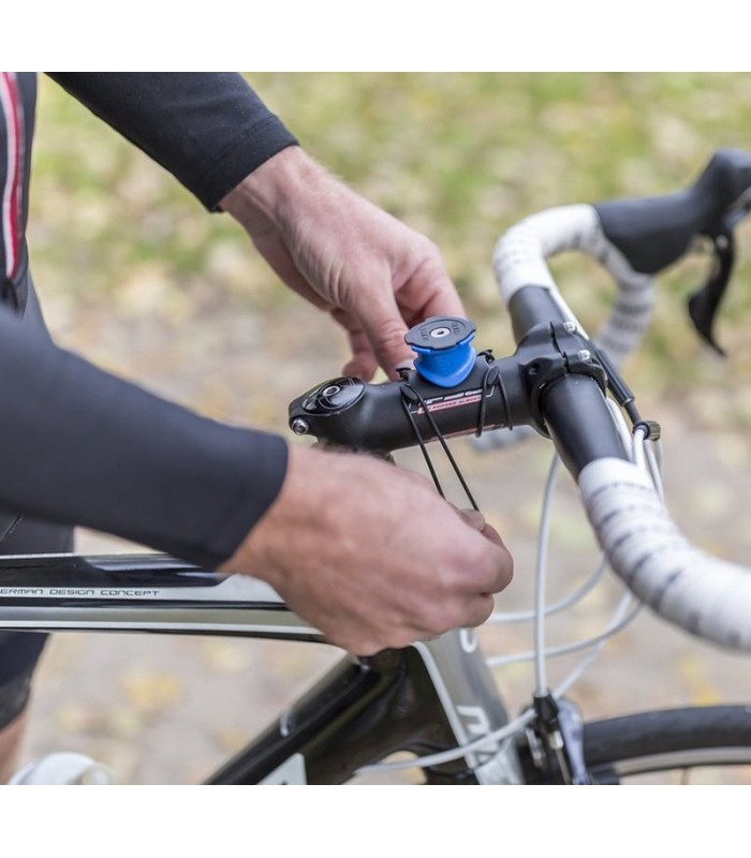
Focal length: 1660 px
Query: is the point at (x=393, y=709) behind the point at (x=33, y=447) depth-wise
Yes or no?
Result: yes
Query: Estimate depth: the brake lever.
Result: 50.3 inches
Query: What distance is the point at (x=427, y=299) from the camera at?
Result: 47.0 inches
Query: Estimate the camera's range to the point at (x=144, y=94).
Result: 46.1 inches
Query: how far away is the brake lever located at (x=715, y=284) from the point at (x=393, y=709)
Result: 16.2 inches
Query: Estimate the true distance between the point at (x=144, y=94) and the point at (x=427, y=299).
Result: 9.7 inches
